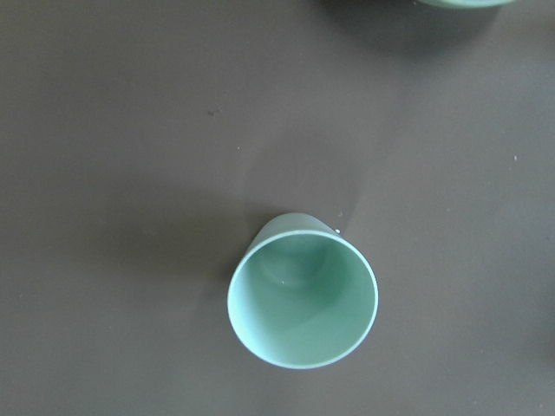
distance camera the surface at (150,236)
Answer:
273 mm.
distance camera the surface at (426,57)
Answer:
250 mm.
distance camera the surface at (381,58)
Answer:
250 mm.
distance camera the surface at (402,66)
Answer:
251 mm.
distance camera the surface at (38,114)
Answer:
253 mm.
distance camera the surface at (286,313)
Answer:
255 mm.
